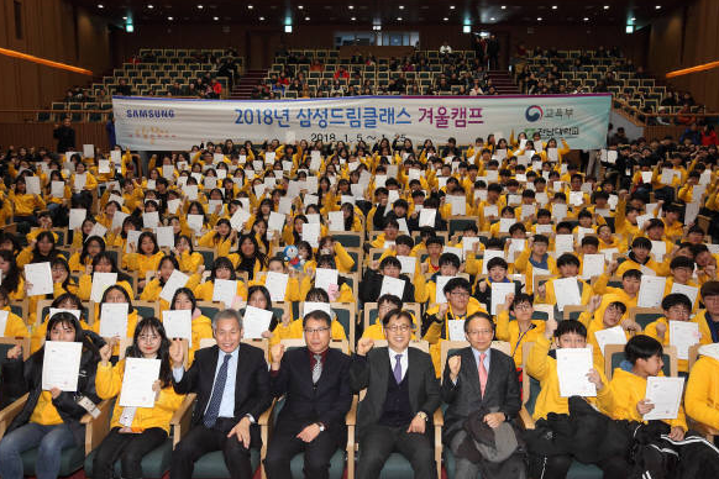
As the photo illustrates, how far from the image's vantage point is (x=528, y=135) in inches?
506

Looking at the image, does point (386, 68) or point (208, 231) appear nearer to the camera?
point (208, 231)

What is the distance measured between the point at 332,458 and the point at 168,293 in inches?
95.5

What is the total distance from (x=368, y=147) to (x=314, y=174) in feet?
9.51

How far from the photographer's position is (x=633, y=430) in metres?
3.51

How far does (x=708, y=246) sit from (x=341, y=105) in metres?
8.52

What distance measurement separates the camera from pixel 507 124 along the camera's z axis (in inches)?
507

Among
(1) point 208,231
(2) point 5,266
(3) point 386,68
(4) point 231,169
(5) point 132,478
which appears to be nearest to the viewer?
(5) point 132,478

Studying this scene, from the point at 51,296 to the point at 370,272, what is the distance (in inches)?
120

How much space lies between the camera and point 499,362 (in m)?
3.85

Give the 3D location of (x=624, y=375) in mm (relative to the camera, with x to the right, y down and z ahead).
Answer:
(1596, 823, 3689)

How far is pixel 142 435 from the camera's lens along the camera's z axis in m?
3.65

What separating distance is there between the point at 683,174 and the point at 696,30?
34.6ft

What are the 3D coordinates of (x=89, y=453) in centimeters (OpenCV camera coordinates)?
(-158, 125, 356)

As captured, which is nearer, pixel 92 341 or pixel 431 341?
pixel 92 341

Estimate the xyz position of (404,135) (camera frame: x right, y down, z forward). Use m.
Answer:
(0.96, -2.23, 13.13)

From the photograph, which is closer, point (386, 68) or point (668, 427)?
point (668, 427)

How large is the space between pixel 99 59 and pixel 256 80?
6.01m

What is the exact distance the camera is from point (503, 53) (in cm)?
2357

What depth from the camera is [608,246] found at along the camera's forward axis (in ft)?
22.8

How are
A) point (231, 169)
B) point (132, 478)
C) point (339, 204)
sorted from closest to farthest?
point (132, 478), point (339, 204), point (231, 169)

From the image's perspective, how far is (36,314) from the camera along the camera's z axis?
5.18m

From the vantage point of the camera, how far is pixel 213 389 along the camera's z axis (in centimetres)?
385
